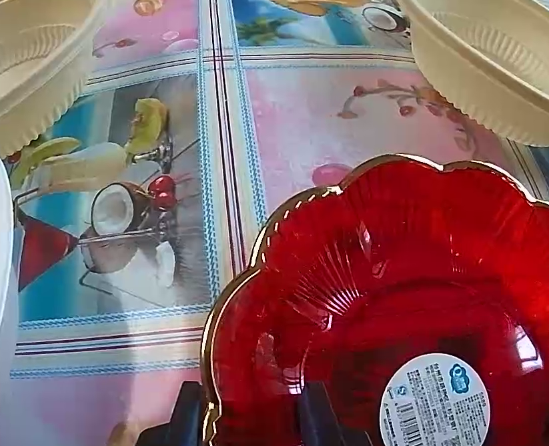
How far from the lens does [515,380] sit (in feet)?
0.416

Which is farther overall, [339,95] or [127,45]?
[127,45]

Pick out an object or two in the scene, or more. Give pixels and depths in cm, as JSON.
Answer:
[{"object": "counter", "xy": [321, 122], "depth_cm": 18.5}]

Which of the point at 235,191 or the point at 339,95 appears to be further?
the point at 339,95

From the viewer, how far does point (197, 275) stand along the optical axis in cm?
14.5

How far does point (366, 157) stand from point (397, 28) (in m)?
0.122

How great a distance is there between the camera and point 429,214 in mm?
141

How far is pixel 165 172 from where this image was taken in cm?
16.8

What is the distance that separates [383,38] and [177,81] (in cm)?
12.5

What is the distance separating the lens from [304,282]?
0.431 feet

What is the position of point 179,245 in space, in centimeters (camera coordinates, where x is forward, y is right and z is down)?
(15.1, -3.5, 0.8)

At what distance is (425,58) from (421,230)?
0.342 ft

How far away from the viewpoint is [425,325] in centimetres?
13.7

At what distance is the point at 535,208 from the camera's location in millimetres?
134

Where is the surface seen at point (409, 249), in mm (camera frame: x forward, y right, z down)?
(143, 49, 8)

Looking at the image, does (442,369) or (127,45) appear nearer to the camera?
(442,369)

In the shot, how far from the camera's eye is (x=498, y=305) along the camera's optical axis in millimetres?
140

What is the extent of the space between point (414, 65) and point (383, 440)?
0.636 ft
